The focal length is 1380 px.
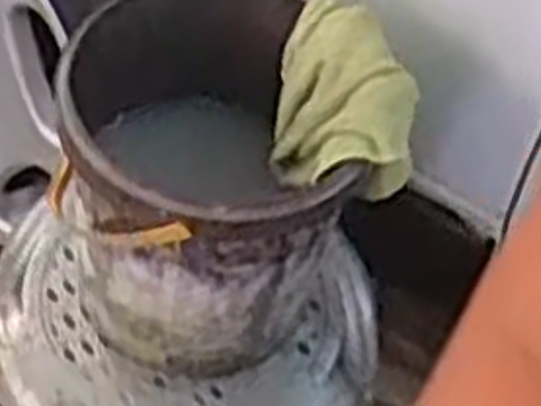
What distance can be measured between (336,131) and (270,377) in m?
0.228

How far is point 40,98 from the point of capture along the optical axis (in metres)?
1.325

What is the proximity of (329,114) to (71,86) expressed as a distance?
18.5cm

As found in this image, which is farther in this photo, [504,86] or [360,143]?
[504,86]

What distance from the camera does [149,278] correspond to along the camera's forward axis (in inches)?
38.61

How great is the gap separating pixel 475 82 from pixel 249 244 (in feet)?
0.783

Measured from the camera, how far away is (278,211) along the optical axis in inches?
36.41

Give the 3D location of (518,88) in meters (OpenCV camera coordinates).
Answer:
(0.186, -0.086, 1.060)

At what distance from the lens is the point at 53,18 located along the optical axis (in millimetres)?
1270

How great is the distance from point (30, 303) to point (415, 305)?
381 mm

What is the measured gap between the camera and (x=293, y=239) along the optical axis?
3.162ft

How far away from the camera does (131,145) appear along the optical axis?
40.96 inches

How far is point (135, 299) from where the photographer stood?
39.76 inches

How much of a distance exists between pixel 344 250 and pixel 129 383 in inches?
8.45

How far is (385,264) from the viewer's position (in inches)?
50.56

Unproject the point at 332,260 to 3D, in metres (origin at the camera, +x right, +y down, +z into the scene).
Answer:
(0.051, 0.047, 1.135)

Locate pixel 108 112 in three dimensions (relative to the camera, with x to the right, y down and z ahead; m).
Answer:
(-0.120, -0.068, 1.022)

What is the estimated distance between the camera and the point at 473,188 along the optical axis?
113.5 centimetres
